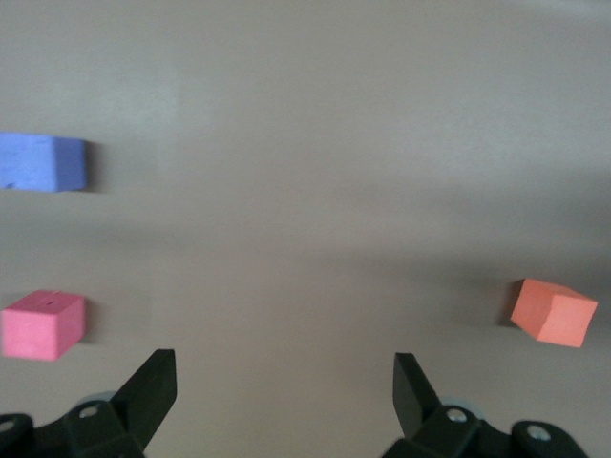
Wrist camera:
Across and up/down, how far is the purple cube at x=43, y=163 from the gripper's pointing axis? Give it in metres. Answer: left 0.271 m, up 0.116 m
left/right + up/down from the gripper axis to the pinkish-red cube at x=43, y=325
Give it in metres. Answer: left 0.299 m, down 0.069 m
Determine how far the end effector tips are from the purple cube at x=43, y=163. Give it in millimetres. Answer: 376 mm
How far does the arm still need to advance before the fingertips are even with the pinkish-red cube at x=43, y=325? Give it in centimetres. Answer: 25.7 cm
